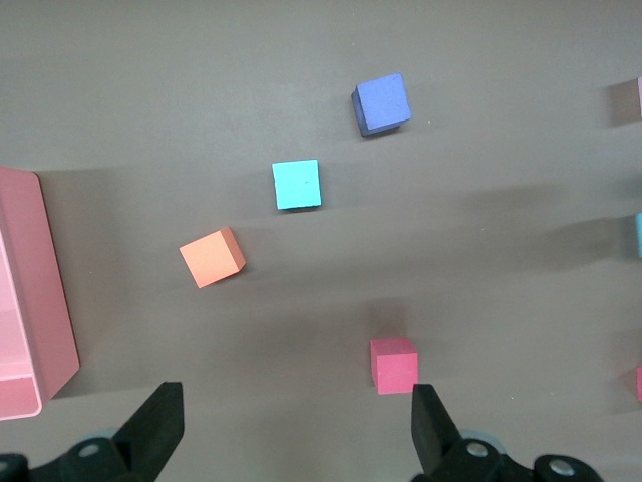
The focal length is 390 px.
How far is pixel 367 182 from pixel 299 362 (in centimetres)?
29.4

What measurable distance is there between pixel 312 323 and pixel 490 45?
1.568 ft

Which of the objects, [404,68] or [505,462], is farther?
[404,68]

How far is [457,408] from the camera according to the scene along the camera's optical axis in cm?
63.0

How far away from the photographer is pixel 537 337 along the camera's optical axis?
24.31 inches

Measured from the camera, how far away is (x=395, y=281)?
59.2 cm

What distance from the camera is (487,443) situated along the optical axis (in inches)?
4.24

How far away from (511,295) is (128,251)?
58.3 centimetres

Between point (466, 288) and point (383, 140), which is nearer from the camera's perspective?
point (383, 140)

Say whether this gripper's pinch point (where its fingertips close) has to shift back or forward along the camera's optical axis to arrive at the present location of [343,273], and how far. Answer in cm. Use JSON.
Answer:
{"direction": "forward", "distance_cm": 42.2}

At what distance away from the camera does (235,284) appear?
0.581 meters

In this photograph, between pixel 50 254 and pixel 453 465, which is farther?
pixel 50 254

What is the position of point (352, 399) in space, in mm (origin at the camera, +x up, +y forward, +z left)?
(-245, 619, -45)

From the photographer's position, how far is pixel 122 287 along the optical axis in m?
0.573

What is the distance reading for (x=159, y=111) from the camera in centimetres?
53.8

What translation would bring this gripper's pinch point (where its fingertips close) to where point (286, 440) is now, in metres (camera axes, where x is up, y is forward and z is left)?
(-0.252, 0.460, 0.051)

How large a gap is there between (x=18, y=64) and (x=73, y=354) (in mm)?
412

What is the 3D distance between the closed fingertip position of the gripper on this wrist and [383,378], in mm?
417

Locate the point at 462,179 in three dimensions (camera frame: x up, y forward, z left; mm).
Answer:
(98, 573, -205)

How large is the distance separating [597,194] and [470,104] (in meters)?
0.241

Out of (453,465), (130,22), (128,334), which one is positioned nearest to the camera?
(453,465)

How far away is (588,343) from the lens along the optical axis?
623 mm

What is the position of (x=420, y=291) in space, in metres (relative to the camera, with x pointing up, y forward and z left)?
(-0.071, 0.597, -0.148)

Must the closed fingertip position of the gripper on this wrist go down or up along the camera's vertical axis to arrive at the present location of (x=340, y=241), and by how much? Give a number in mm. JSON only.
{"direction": "up", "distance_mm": 68}

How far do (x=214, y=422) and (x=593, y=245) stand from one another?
25.80 inches

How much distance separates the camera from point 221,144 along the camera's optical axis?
0.548 metres

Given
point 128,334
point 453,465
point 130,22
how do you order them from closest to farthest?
point 453,465
point 130,22
point 128,334
